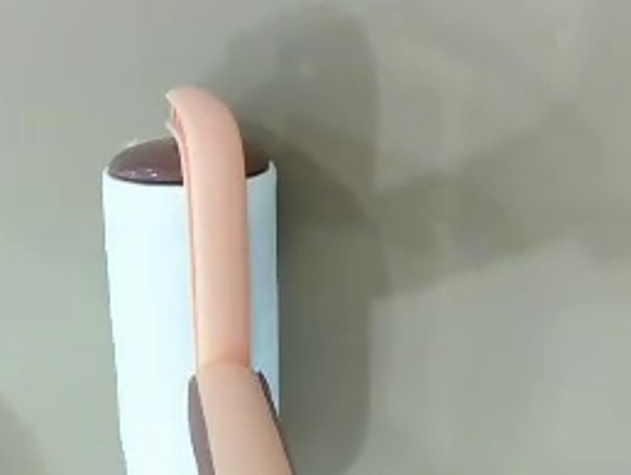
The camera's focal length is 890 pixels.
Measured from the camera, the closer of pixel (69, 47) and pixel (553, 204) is pixel (553, 204).
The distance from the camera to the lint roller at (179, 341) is 222 millimetres.
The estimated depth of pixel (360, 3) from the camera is 219 millimetres.
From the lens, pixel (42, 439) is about 324 millimetres away.
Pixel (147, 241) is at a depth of 214 millimetres.
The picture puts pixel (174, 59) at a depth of 249 millimetres.
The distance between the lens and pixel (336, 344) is 249 millimetres.
